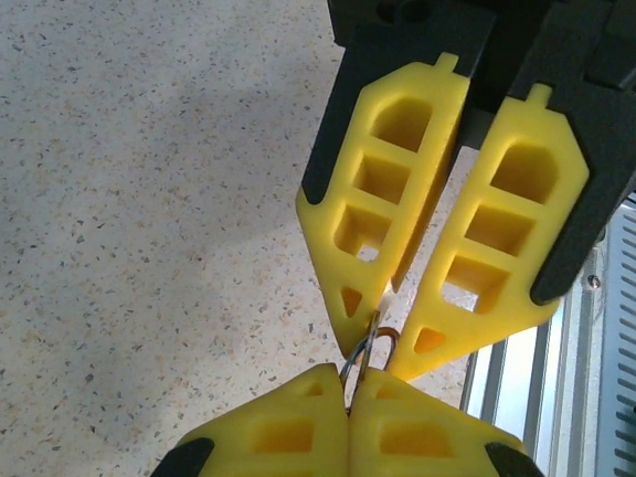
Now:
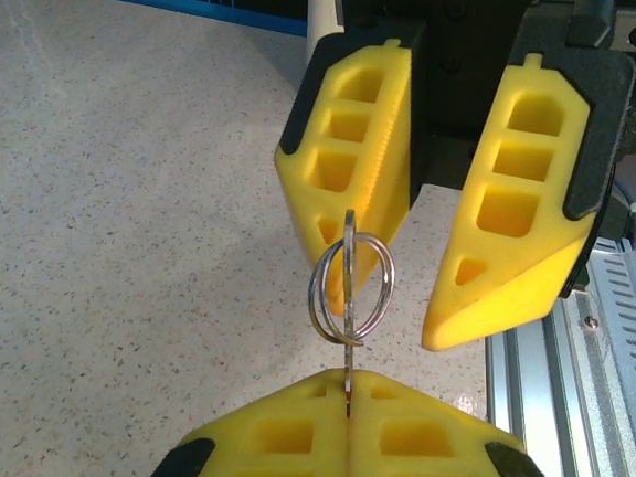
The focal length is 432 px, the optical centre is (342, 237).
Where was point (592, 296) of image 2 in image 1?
[601, 254]
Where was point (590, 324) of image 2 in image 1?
[592, 283]
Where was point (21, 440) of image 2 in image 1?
out of view
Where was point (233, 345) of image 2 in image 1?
[214, 240]
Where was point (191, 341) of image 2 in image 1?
[166, 227]
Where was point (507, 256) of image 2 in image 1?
moved
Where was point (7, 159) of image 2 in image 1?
out of view
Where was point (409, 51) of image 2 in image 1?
moved
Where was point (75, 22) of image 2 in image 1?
out of view
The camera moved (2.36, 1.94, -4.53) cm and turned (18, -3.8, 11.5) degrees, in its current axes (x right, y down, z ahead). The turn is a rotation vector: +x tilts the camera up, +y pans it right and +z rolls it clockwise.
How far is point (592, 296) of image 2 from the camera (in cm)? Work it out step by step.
Match in image 1: (601, 254)
Lens distortion: small
With the camera's turn undone = (601, 254) rotated by (-18, 3.8, -11.5) degrees = (667, 337)
Disparity in x = 667 - 592 = 75 px
Pixels from centre = 667 - 342 = 325 px
Depth = (focal length * move right - pixels from centre * move ahead) / disparity = (432 * 2.36 - 325 * (-4.53)) / 75 = (1019.52 - (-1472.25)) / 75 = 2491.77 / 75 = 33.2 cm
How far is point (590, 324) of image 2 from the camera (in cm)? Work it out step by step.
Match in image 1: (592, 283)
Lens distortion: small
With the camera's turn undone = (592, 283) rotated by (-18, 3.8, -11.5) degrees = (671, 372)
Disparity in x = 671 - 590 = 81 px
Pixels from centre = 671 - 342 = 329 px
Depth = (focal length * move right - pixels from centre * move ahead) / disparity = (432 * 2.36 - 329 * (-4.53)) / 81 = (1019.52 - (-1490.37)) / 81 = 2509.89 / 81 = 31.0 cm
